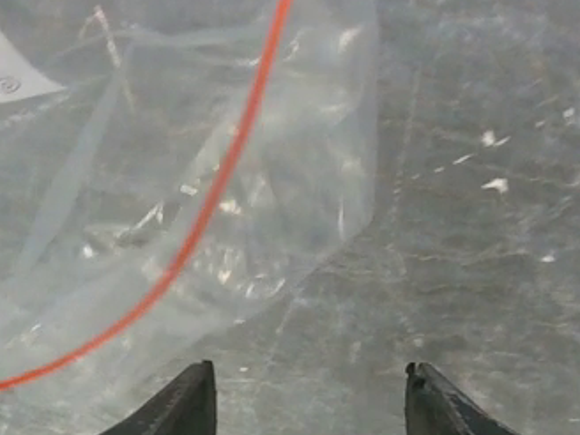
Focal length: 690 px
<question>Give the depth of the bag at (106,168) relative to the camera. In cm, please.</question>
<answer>Estimated at 40.7 centimetres.</answer>
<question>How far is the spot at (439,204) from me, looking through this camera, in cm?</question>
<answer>Its depth is about 36.3 centimetres.</answer>
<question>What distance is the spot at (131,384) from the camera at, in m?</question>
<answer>About 0.380 metres from the camera.</answer>
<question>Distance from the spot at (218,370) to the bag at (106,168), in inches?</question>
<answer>About 5.3 inches.</answer>
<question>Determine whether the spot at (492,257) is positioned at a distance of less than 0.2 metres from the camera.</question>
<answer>no</answer>
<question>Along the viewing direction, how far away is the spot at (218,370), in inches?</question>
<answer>14.6 inches or so.</answer>
